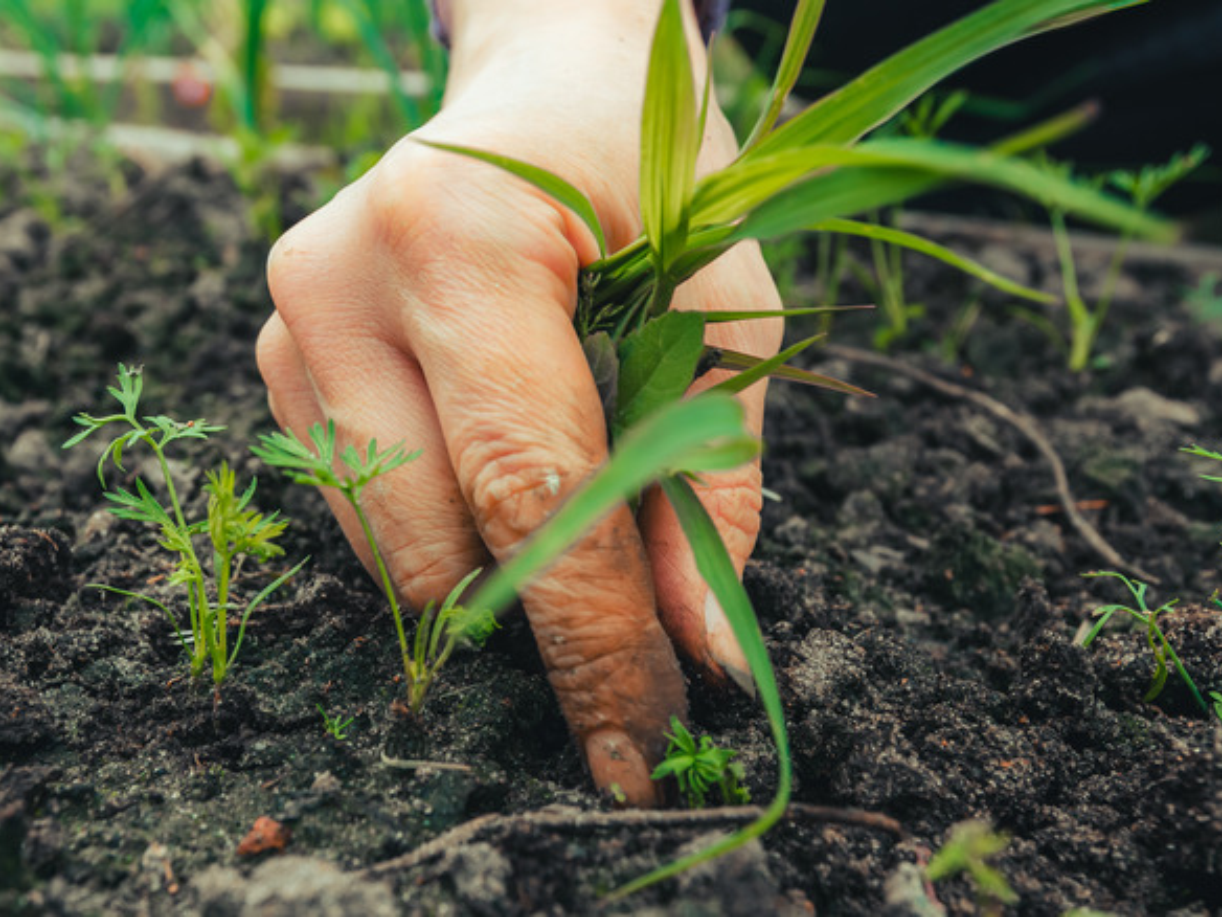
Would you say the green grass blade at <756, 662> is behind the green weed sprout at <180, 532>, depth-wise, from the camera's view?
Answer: no
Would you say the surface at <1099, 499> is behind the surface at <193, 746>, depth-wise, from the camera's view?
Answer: yes
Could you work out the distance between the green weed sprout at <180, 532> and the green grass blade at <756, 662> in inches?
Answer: 3.9 in
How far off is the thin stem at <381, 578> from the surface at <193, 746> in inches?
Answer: 1.8 in
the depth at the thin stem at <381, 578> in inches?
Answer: 9.2 in
